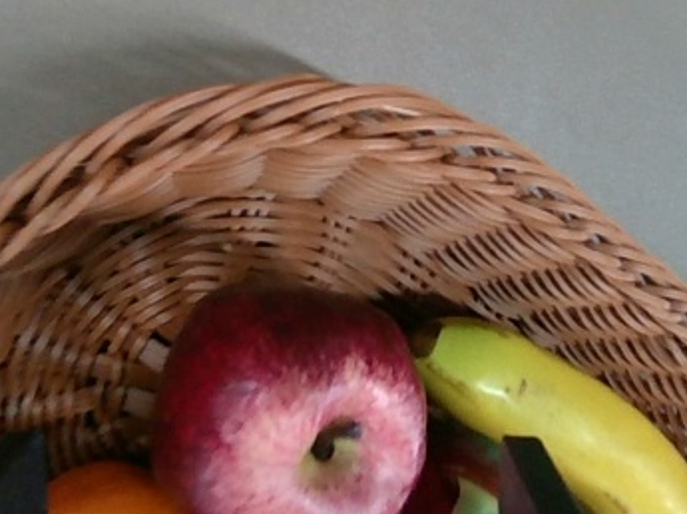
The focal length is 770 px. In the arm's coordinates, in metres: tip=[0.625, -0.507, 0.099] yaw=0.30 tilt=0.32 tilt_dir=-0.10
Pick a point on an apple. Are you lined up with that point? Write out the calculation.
Apple: at (289, 399)
Spot straight below the gripper: (261, 453)
Error right in the picture: about 0.007 m
Error up in the picture: about 0.012 m
Picture right, in the arm's axes = (cos(yaw), sin(yaw)) = (cos(0.30), sin(0.30)) = (0.955, 0.296)
Picture up, in the arm's axes = (-sin(yaw), cos(yaw)) = (-0.296, 0.955)
Move = error right * picture right + error up * picture up = 0.007 * (0.955, 0.296) + 0.012 * (-0.296, 0.955) = (0.003, 0.014) m
Goal = tip + move = (0.625, -0.507) + (0.003, 0.014) = (0.628, -0.493) m
Distance to move = sqrt(0.003^2 + 0.014^2) = 0.014 m
Lined up (within 0.02 m)? 0.014 < 0.02, so yes
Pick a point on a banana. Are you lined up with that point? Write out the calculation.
Banana: at (488, 377)
Spot straight below the gripper: (261, 453)
Error right in the picture: about 0.085 m
Error up in the picture: about -0.017 m (as if seen from straight overhead; perspective puts the point's pixel above the landing spot)
Picture right, in the arm's axes = (cos(yaw), sin(yaw)) = (cos(0.30), sin(0.30)) = (0.955, 0.296)
Picture up, in the arm's axes = (-sin(yaw), cos(yaw)) = (-0.296, 0.955)
Move = error right * picture right + error up * picture up = 0.085 * (0.955, 0.296) + (-0.017) * (-0.296, 0.955) = (0.086, 0.009) m
Goal = tip + move = (0.625, -0.507) + (0.086, 0.009) = (0.711, -0.498) m
Distance to move = sqrt(0.086^2 + 0.009^2) = 0.086 m
Lined up (within 0.02 m)? 0.086 >= 0.02, so no
